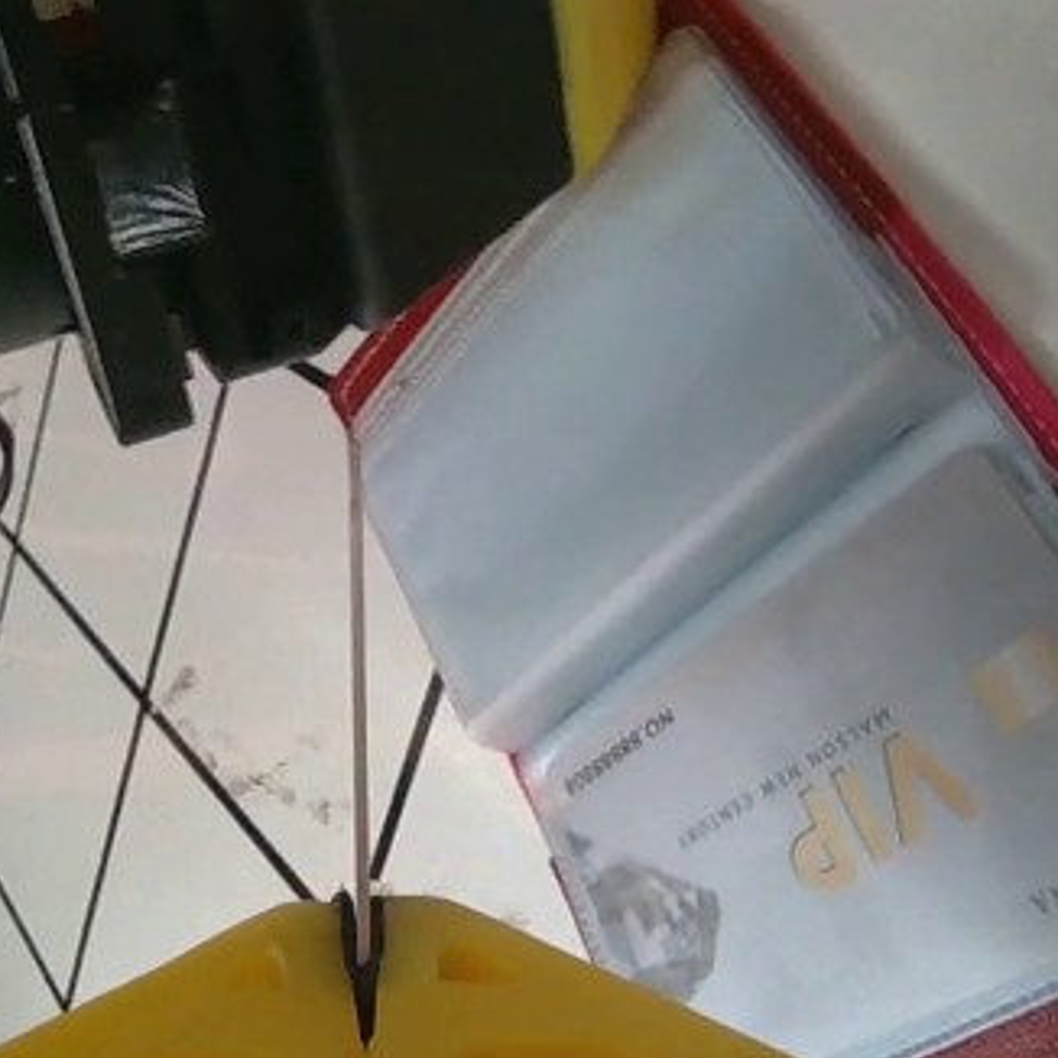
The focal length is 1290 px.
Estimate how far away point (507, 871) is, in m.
0.222
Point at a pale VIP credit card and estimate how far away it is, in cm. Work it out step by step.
Pixel: (900, 799)
Edges: (734, 617), (995, 1008)
Size in the image = √((995 - 734)² + (1008 - 617)²) = 470 px
Actual size ≈ 5.9 cm
Depth = focal length × actual size / size in the image = 1290 × 5.9 / 470 = 16.2 cm
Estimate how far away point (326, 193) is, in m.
0.170
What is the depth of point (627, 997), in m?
0.074
